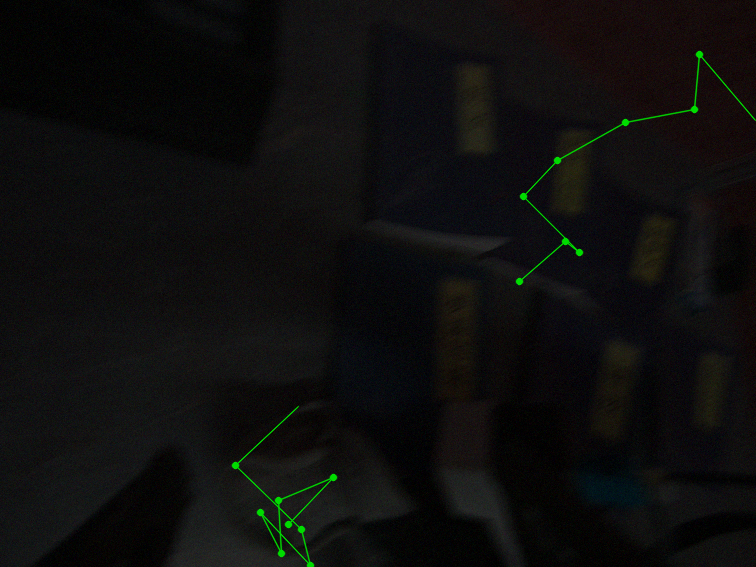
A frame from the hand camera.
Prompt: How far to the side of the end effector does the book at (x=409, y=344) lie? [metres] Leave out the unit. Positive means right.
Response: 0.053

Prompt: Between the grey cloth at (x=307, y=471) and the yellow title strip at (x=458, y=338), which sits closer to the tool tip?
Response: grey cloth

